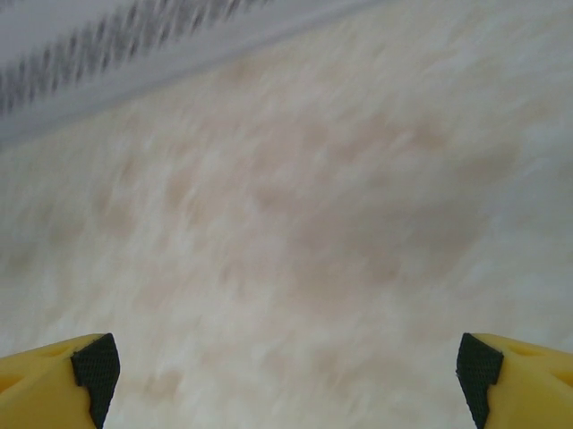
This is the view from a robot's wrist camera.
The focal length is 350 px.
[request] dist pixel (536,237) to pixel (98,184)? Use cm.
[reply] 51.2
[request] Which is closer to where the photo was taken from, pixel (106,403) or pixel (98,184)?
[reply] pixel (106,403)
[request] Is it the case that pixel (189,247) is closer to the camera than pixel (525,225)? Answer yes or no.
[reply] No
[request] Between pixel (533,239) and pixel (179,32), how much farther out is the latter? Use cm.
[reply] 26.7
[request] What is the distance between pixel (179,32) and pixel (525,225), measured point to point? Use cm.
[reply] 50.3
